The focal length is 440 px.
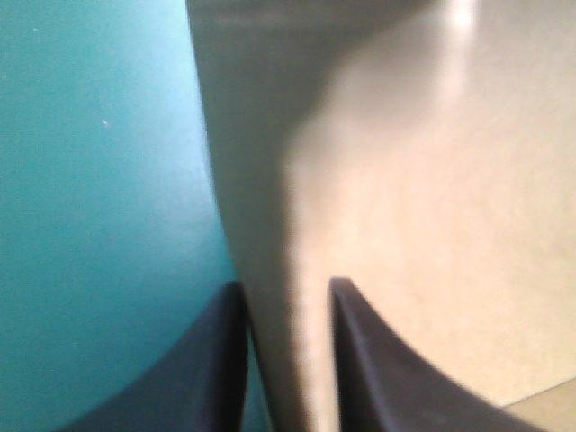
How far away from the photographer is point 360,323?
91 mm

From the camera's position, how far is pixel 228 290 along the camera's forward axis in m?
0.105

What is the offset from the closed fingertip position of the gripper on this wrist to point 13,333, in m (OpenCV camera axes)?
(-0.164, 0.052, 0.149)

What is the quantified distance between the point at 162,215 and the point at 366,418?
241 millimetres

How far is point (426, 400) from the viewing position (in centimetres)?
6.5

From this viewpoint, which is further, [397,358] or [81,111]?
[81,111]

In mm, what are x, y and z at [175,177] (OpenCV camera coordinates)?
(-73, -11, 297)

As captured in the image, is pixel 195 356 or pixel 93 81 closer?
pixel 195 356

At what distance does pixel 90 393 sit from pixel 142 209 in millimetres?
116

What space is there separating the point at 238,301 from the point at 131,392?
37 millimetres

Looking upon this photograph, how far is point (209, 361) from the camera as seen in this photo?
0.078 meters

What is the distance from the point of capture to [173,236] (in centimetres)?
29.1

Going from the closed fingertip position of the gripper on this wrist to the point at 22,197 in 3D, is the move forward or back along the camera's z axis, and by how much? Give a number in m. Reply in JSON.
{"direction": "forward", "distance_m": 0.158}

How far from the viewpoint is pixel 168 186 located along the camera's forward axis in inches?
11.62

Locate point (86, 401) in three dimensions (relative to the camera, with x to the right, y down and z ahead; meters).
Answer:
(-0.120, 0.126, 0.272)

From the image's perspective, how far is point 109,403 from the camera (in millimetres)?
64

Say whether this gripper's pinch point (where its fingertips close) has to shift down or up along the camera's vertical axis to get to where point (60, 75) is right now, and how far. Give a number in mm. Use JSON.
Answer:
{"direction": "up", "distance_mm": 109}

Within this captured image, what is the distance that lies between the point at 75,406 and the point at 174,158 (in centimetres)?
16.2

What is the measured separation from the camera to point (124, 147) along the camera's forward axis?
29.4 centimetres

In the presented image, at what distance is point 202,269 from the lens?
291mm

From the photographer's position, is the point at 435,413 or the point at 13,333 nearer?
the point at 435,413

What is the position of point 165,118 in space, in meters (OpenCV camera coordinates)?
(-0.080, -0.051, 0.300)

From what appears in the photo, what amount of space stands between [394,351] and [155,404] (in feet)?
0.139

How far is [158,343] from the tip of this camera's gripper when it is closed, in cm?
19.2

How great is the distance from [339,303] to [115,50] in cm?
26.5
